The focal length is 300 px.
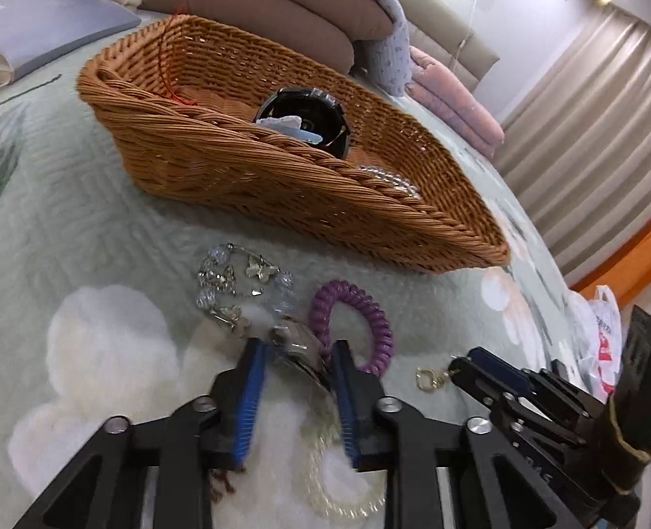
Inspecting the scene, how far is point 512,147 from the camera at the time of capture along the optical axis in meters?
1.777

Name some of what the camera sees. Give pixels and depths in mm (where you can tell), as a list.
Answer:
- silver clip (301, 345): 121 mm
- crystal bracelet (238, 287)
- purple coil hair tie (354, 320)
- black watch (306, 117)
- plastic bag (603, 350)
- blue folder (40, 21)

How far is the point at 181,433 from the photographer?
6.0cm

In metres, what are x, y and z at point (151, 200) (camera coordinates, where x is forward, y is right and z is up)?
(0.130, -0.088, 0.033)

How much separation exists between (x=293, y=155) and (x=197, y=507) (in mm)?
105

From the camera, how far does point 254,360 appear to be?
99 mm

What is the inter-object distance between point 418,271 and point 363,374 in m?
0.152

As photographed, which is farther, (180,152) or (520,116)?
(520,116)

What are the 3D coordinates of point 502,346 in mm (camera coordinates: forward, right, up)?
(250, 176, -79)

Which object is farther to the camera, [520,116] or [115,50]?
[520,116]

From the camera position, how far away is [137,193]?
12.8 cm

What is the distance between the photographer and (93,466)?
0.137ft

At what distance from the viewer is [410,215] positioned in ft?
0.427

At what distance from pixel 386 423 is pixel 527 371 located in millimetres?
172

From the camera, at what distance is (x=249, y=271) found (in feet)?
0.462

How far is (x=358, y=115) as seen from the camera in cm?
26.4

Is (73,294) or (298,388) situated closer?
(73,294)

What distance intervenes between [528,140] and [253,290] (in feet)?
7.596
